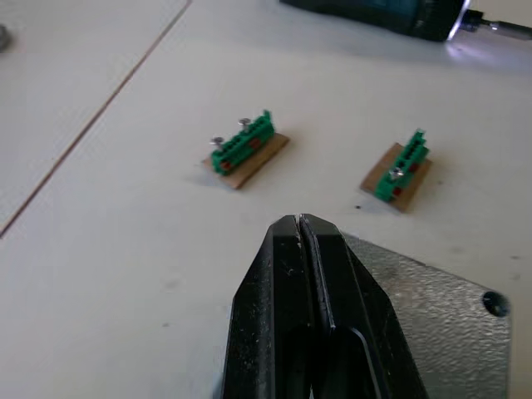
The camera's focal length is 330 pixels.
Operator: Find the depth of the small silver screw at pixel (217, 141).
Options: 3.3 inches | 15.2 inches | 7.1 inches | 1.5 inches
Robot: 7.1 inches
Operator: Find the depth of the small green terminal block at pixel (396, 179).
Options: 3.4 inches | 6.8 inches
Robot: 6.8 inches
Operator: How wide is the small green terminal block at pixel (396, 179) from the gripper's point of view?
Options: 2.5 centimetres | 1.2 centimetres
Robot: 1.2 centimetres
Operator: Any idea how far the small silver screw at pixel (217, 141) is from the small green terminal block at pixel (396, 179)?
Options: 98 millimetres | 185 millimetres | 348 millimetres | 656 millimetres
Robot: 98 millimetres
